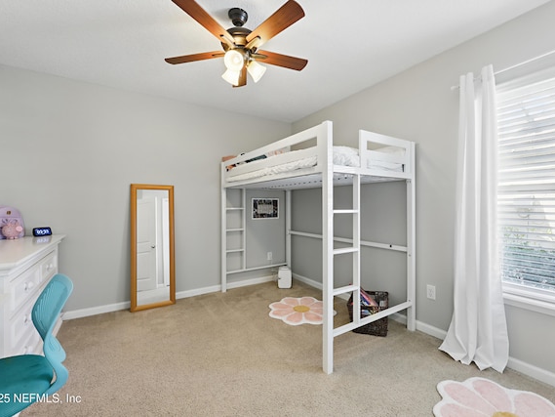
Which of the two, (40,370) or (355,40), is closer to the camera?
(40,370)

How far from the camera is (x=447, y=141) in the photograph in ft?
7.21

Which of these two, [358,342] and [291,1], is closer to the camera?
[291,1]

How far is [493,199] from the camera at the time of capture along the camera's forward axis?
1.83m

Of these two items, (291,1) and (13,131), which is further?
(13,131)

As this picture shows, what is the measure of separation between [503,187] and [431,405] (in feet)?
4.93

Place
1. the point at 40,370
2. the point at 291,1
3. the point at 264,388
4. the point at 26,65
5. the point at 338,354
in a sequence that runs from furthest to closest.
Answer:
the point at 26,65, the point at 338,354, the point at 264,388, the point at 291,1, the point at 40,370

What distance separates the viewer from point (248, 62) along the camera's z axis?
1912 millimetres

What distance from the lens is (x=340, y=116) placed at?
330 centimetres

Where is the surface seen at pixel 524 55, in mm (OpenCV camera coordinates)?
(1634, -1012, 1763)

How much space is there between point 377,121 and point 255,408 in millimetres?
2646

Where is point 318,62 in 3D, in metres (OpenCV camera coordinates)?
(0.37, -1.30, 2.46)

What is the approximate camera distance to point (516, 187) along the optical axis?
1831mm

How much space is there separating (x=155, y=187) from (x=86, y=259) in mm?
997

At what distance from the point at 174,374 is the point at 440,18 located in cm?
301

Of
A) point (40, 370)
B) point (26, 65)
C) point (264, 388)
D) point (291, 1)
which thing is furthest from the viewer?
point (26, 65)

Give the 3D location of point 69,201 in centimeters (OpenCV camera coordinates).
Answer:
(-206, -7, 282)

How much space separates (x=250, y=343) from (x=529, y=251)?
2.13m

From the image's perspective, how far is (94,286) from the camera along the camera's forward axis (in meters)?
2.93

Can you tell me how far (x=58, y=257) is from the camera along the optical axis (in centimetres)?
271

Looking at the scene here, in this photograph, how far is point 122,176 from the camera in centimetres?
306

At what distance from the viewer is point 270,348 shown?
217cm

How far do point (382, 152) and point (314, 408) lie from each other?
6.06 feet
